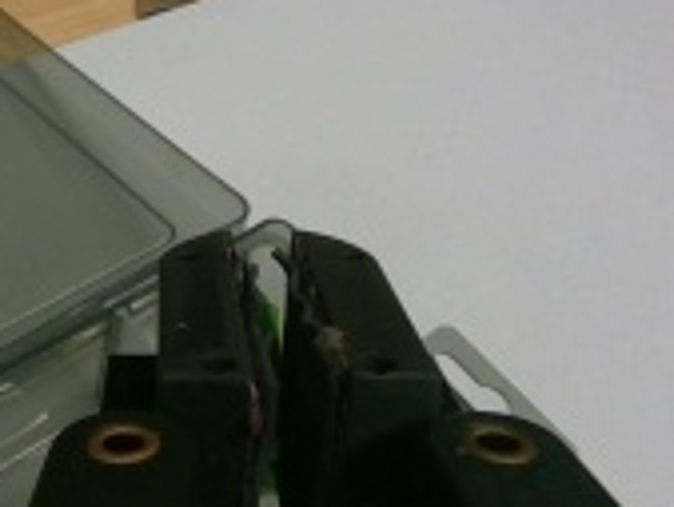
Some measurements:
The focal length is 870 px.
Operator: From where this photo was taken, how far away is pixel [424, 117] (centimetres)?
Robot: 31 cm
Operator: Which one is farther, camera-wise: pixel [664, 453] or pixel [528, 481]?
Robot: Pixel [664, 453]
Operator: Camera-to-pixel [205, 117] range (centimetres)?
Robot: 28 cm
